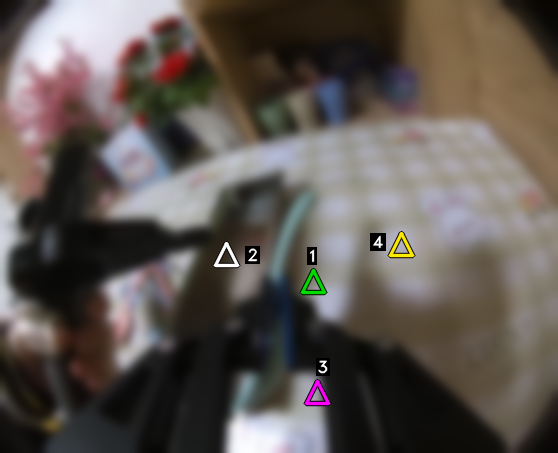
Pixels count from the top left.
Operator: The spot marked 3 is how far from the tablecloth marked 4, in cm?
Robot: Approx. 16.0cm
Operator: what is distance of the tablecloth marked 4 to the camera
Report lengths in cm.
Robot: Approx. 19.2cm
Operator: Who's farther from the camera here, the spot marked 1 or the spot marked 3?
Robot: The spot marked 1
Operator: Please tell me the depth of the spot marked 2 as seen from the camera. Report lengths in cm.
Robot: Approx. 27.1cm
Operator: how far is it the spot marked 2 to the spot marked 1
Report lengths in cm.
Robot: Approx. 12.1cm
